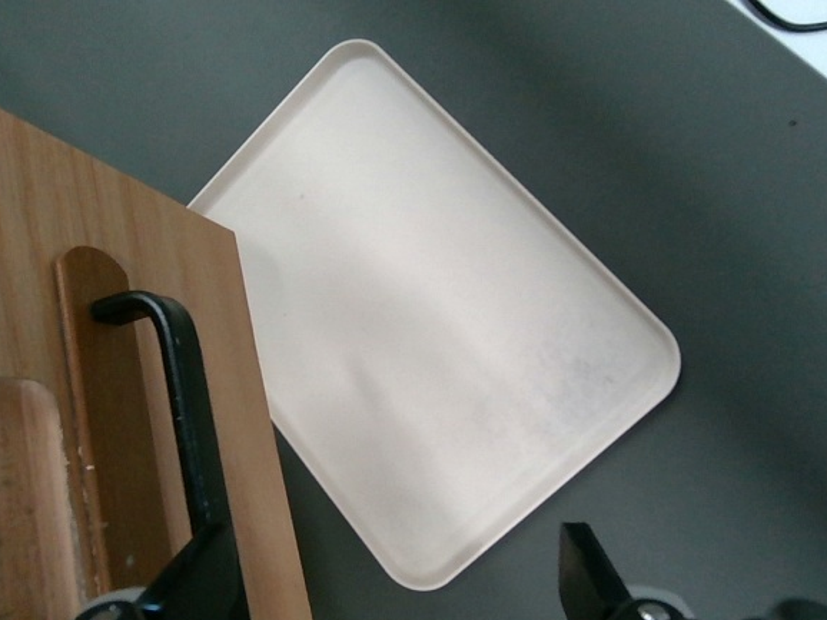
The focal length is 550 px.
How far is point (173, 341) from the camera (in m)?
0.186
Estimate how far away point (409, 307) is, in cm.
43.2
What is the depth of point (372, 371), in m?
0.437
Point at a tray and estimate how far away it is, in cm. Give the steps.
Pixel: (455, 357)
Edges: (233, 156), (561, 484)
Span in the image = √((561 - 233)² + (484 - 156)²) = 464 px
Actual span ≈ 38.2 cm
Depth = focal length · actual span / span in the image = 550 · 38.2 / 464 = 45.3 cm
